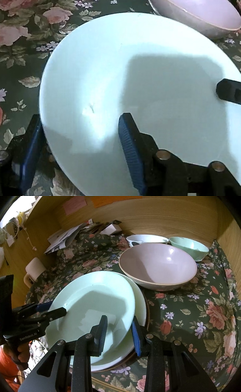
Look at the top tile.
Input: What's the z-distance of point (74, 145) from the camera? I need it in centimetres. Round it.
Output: about 11 centimetres
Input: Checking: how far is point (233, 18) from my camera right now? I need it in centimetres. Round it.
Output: about 23 centimetres
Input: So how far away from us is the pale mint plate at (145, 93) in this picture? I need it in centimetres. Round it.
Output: about 16 centimetres
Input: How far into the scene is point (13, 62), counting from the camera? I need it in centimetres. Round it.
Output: about 16 centimetres
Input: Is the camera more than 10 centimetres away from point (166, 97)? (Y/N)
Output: Y
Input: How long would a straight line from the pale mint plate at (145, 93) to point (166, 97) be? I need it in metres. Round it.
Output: about 0.02 metres
